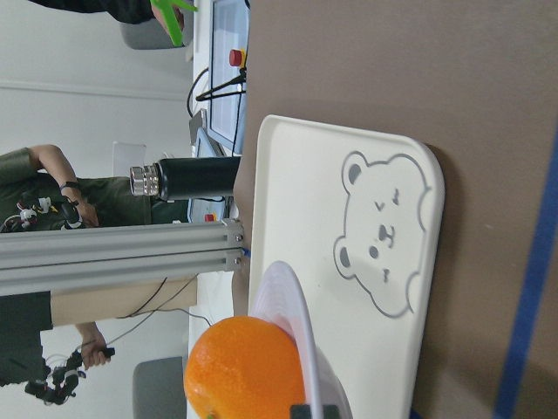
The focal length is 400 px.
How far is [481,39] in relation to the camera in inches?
8.60

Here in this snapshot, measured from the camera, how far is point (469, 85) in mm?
226

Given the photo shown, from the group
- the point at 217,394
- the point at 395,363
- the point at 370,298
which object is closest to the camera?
the point at 217,394

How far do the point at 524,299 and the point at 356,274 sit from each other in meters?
0.137

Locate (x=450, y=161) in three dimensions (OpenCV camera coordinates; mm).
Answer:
(102, -28, 240)

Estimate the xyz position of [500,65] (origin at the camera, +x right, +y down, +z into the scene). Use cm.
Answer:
(11.5, -7.4, 20.9)

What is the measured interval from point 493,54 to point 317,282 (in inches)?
9.41

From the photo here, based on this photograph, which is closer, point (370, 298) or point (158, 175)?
point (370, 298)

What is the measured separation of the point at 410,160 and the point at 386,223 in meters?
0.050

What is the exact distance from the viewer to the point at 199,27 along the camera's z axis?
107.3cm

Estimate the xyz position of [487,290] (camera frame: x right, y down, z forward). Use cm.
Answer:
(11.5, 4.4, 22.1)

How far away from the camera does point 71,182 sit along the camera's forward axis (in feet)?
4.480

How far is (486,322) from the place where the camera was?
0.729ft

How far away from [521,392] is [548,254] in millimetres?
73

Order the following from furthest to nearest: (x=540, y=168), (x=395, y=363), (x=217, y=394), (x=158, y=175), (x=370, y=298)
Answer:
(x=158, y=175) → (x=370, y=298) → (x=395, y=363) → (x=540, y=168) → (x=217, y=394)

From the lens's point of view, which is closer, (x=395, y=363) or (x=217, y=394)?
(x=217, y=394)

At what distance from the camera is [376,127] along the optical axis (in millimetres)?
299

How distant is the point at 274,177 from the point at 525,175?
0.290 meters

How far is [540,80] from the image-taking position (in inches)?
7.53

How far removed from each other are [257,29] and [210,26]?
1.521ft

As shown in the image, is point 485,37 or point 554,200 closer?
point 554,200

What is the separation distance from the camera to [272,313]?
0.736 feet

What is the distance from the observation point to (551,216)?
18.9cm
